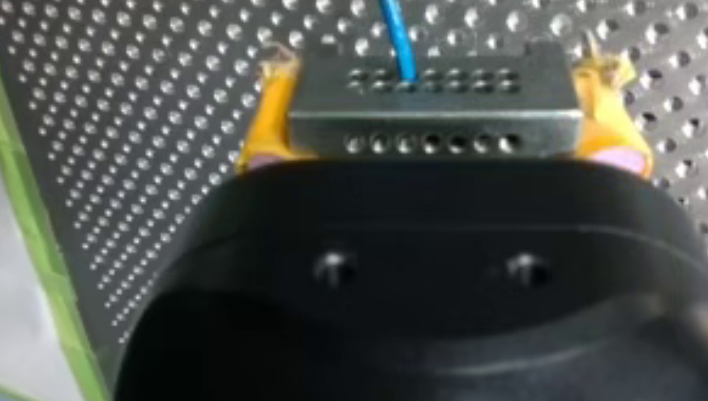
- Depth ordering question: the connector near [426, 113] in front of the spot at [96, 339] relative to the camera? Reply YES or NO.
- YES
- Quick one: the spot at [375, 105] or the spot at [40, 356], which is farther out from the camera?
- I'd go with the spot at [40, 356].
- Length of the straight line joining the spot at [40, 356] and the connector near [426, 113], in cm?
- approx 73.3 cm
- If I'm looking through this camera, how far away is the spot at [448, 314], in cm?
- Its depth is about 7.1 cm.
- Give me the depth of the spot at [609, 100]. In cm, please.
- The camera is 12.7 cm from the spot at [609, 100].
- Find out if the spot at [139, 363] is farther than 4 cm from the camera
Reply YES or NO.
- YES
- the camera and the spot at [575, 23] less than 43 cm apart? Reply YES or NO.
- YES
